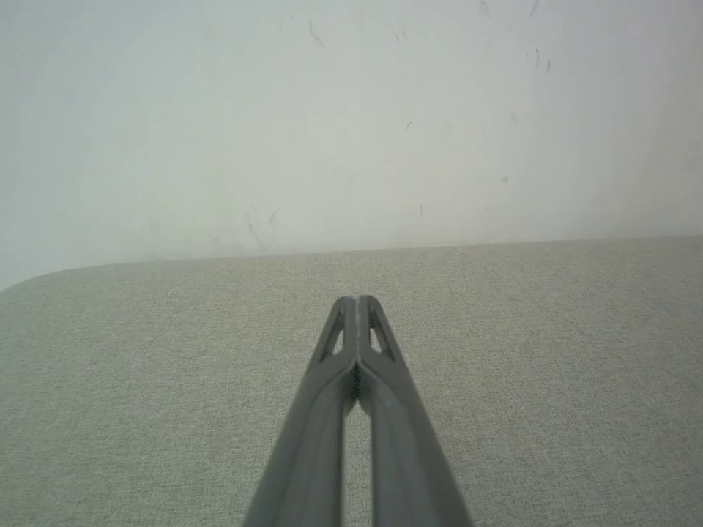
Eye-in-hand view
Q: Compute the norm of the vector from the surface at (115, 256) to the surface at (523, 139).
A: 67 centimetres.
Q: If you stretched a string from the surface at (336, 92) straight to the surface at (603, 51), how long would it be?
A: 36 centimetres.
Q: How far apart are the surface at (619, 313) and the surface at (472, 446) in real space, point to point?
A: 21 centimetres.
Q: What's nearer the camera in this picture, the surface at (619, 313) or the surface at (336, 92)?
A: The surface at (619, 313).
Q: What's the camera's distance to the surface at (523, 139)?
A: 52 centimetres.
